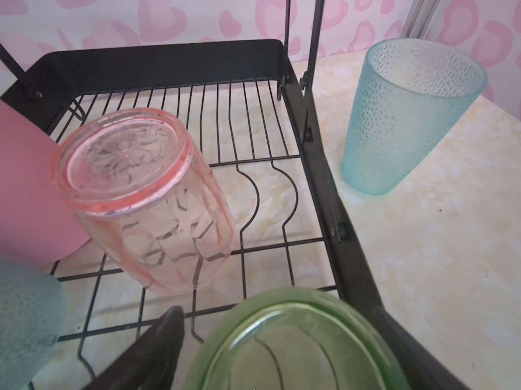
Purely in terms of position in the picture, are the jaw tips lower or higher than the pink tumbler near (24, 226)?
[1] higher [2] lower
2
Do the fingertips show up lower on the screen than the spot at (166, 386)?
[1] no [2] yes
1
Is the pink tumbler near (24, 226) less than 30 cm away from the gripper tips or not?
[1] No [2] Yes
2
